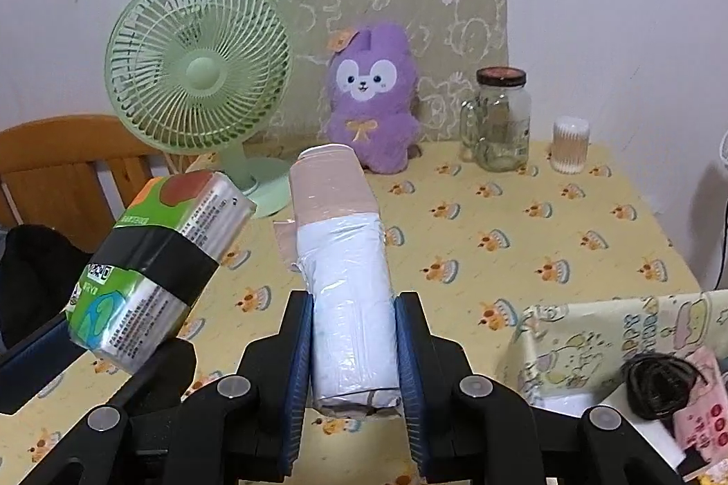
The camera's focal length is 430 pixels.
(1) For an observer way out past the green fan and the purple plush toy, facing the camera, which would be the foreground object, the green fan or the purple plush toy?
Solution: the purple plush toy
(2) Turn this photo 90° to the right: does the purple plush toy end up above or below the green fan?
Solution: below
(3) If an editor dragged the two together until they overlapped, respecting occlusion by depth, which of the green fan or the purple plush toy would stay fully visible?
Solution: the green fan
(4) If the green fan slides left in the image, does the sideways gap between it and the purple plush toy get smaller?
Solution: no
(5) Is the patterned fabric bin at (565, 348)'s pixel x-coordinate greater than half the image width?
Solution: yes
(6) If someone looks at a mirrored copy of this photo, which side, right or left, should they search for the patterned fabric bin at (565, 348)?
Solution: left
